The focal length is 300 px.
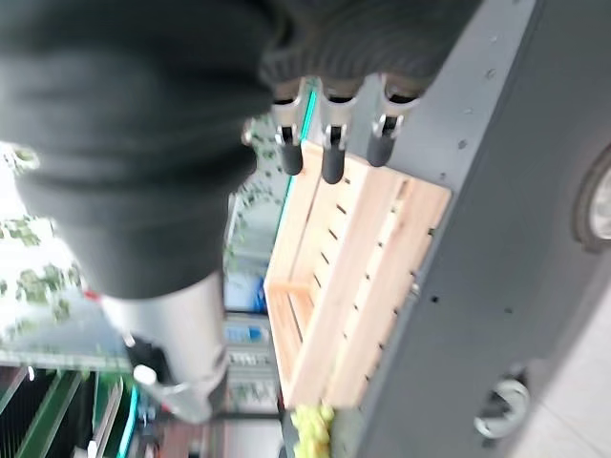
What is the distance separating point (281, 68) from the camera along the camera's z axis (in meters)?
0.065

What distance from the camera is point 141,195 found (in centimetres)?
6.0

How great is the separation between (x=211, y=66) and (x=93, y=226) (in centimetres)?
4.0

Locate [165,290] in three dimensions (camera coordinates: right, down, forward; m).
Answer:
(-0.036, 0.014, 0.088)

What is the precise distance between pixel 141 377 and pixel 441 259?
14.58 inches

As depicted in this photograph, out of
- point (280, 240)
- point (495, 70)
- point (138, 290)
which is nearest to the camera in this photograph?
point (138, 290)

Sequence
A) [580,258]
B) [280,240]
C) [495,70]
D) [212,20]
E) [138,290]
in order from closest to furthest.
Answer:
[212,20]
[138,290]
[495,70]
[580,258]
[280,240]

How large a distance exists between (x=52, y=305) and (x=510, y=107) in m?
1.613

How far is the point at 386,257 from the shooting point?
1.257ft

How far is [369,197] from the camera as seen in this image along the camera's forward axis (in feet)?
1.117

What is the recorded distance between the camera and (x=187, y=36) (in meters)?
0.047

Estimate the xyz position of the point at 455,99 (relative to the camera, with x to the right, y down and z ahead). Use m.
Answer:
(0.208, -0.182, 0.383)

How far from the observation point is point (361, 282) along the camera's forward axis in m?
0.387

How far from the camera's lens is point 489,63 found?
1.124 ft

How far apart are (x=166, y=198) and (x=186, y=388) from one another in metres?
0.085

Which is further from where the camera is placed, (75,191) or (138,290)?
(138,290)

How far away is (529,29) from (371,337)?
0.407 m

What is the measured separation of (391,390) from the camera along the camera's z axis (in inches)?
17.67

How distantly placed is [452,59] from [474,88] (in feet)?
0.217

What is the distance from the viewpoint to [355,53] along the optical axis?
0.221 ft

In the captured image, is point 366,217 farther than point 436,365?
No

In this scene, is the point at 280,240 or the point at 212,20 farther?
the point at 280,240

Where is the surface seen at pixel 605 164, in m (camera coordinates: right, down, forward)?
(0.385, -0.097, 0.364)
